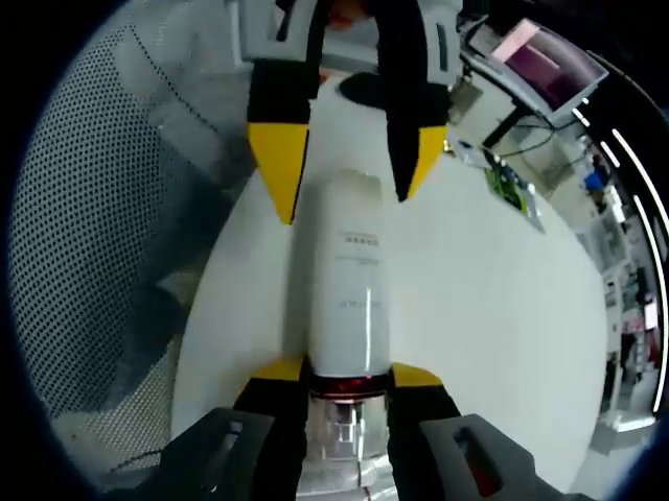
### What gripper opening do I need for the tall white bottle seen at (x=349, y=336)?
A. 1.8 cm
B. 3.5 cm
B

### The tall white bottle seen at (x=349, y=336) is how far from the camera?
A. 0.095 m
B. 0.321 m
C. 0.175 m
A

